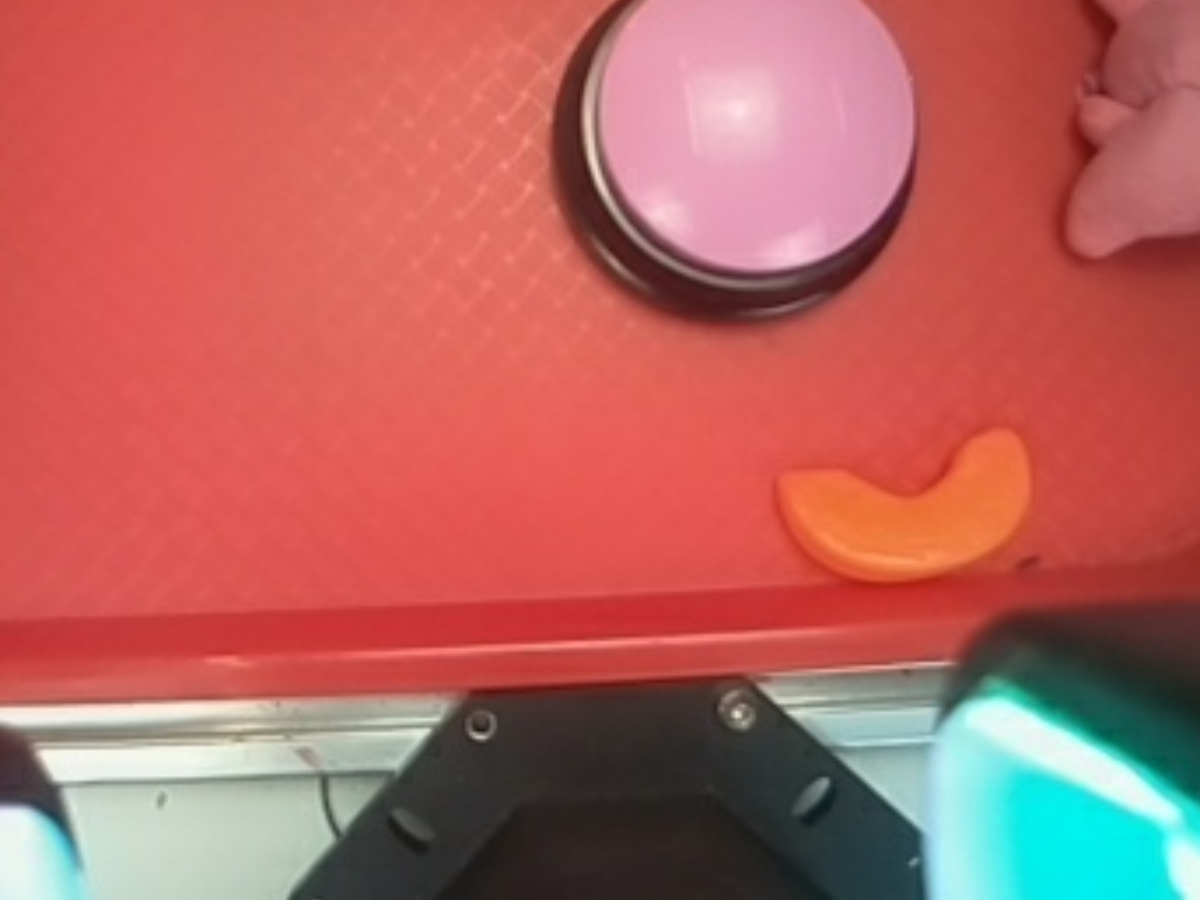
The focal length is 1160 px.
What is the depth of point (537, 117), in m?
0.29
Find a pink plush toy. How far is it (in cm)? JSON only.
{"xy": [1180, 103], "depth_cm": 26.8}
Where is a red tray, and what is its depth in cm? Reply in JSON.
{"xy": [159, 89], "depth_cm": 29.3}
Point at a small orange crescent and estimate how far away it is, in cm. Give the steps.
Location: (911, 506)
Edges: (796, 538), (1028, 489)
Span in pixels = √((1028 − 796)² + (538 − 489)²) = 237 px
Physical span ≈ 5.9 cm
Distance from the camera = focal length × physical span ÷ span in pixels = 1160 × 5.9 ÷ 237 = 28.9 cm
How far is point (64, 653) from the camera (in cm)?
27.6
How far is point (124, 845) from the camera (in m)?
0.28
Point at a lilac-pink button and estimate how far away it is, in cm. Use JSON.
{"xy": [739, 124], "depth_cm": 25.5}
